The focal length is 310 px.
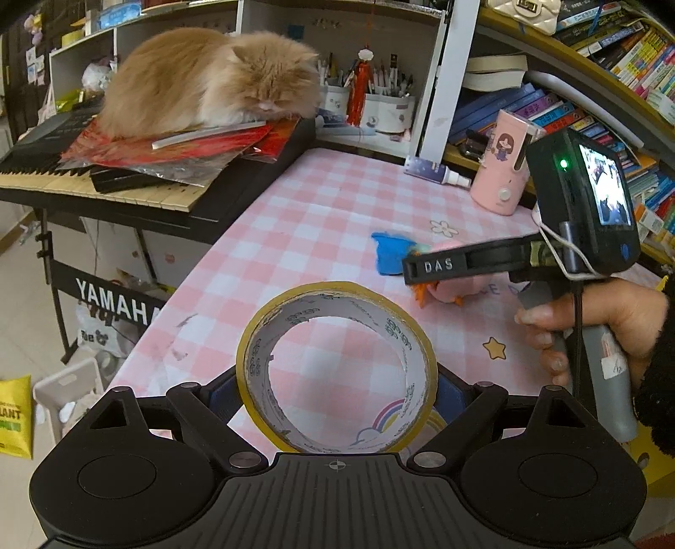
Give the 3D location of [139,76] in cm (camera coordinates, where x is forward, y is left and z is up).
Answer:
(32.4, 30.6, 32.8)

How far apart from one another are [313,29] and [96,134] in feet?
1.91

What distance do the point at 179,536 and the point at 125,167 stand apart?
1.362 ft

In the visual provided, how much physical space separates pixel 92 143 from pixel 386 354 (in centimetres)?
57.4

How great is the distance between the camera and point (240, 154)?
0.39 meters

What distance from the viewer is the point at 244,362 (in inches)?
4.82

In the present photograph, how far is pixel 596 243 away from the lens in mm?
124

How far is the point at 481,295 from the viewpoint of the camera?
1.037 feet

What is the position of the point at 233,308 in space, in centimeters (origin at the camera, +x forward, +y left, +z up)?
(26.2, 9.1, -1.4)

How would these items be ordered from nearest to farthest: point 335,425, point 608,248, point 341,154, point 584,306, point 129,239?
point 608,248 < point 584,306 < point 335,425 < point 341,154 < point 129,239

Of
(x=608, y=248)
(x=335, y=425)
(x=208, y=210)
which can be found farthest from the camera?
(x=208, y=210)

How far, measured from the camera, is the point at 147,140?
0.36 meters

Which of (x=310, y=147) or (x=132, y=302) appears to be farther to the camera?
(x=132, y=302)

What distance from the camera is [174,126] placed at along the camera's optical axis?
0.38 meters

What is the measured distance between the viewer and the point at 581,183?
0.12 meters

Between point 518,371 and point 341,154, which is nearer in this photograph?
point 518,371

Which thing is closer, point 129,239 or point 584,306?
point 584,306

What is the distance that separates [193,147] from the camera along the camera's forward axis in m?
0.35

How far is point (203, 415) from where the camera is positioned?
0.252 feet

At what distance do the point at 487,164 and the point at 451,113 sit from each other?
0.355 ft

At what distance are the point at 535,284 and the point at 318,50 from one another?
31.03 inches

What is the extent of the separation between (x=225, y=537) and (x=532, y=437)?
0.07 m

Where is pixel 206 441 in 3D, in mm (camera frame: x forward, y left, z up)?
(65, 32, -36)
